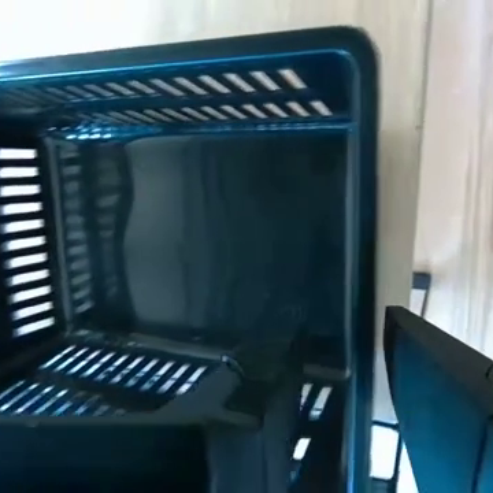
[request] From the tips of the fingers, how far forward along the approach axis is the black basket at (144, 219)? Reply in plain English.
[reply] The approach depth from the fingertips to the black basket at (144, 219) is about 0.074 meters.
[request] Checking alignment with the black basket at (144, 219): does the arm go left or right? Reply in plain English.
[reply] The black basket at (144, 219) is positioned to the gripper's left.
